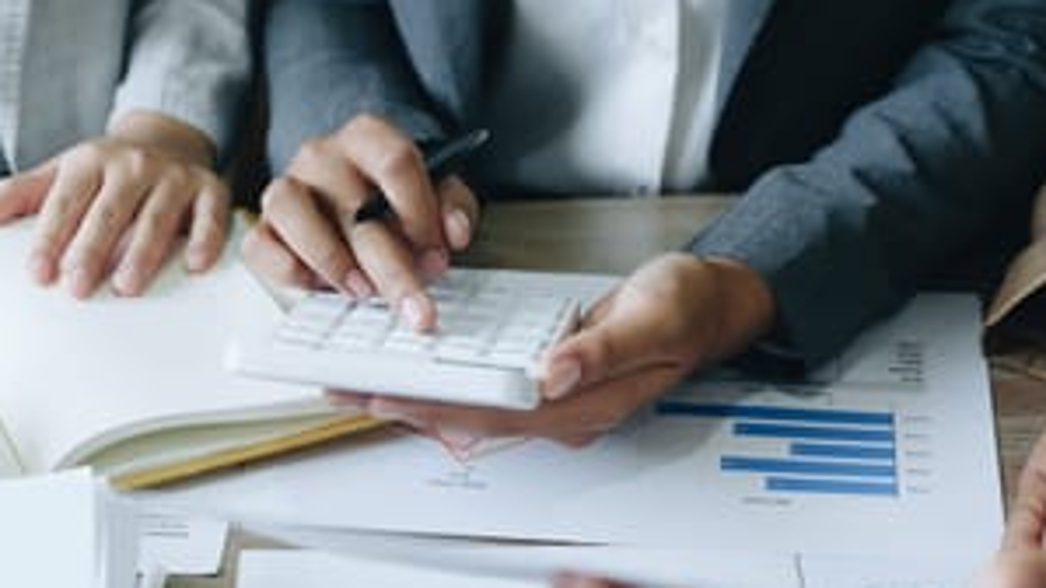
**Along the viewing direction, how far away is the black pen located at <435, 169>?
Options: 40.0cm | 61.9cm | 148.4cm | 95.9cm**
95.9cm

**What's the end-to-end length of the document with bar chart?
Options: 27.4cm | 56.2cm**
27.4cm

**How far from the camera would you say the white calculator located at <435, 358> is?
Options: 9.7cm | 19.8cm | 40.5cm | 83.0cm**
83.0cm

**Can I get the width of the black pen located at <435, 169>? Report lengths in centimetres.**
1.0cm.

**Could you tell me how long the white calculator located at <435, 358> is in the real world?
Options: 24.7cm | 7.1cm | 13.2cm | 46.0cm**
13.2cm

